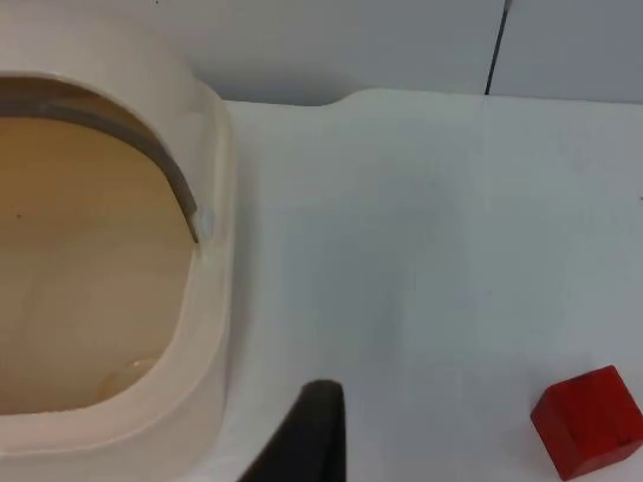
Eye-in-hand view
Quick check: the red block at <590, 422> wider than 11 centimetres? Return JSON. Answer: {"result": false}
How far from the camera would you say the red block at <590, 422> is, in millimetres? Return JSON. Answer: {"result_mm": 449}
